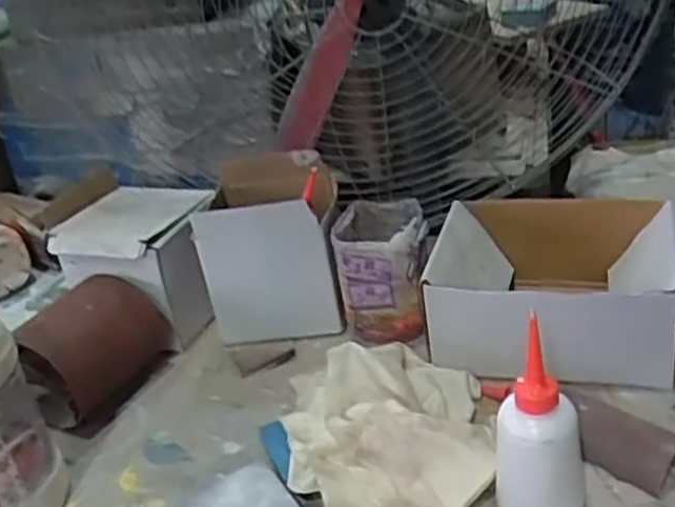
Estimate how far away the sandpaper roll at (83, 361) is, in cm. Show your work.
Edge pixels: (38, 407), (164, 316)
True size ~ 14.7 cm
Size in the image = sqrt((164 - 38)**2 + (407 - 316)**2) = 155 px
Focal length ~ 790 px
Depth = focal length * true size / size in the image = 790 * 14.7 / 155 = 74.9 cm
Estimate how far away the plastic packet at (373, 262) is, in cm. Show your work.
Edge pixels: (378, 202), (378, 345)
True size ~ 14.5 cm
Size in the image = 345 - 202 = 143 px
Depth = focal length * true size / size in the image = 790 * 14.5 / 143 = 80.1 cm
